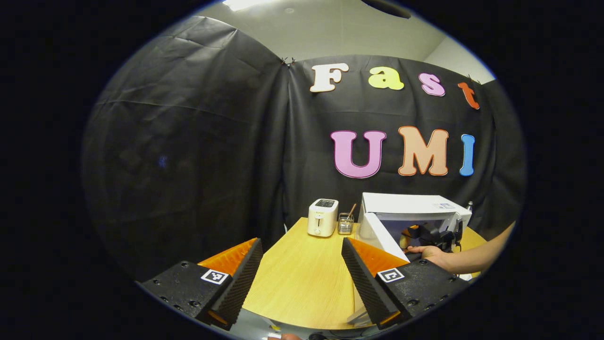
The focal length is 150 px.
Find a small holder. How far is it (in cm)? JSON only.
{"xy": [346, 225], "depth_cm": 66.0}
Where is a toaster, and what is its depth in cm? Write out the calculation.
Location: (322, 216)
Opposite edges: (308, 216), (337, 219)
Size in pixels = √((337 − 308)² + (219 − 216)²) = 29 px
Physical size ≈ 12.9 cm
Depth = focal length × physical size / size in pixels = 150 × 12.9 / 29 = 66.7 cm
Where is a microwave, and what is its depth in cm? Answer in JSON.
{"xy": [406, 208], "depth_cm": 37.7}
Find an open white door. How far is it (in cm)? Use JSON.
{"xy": [381, 239], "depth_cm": 23.5}
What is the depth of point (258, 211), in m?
0.769
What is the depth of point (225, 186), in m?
0.535
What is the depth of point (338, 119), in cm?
80.3
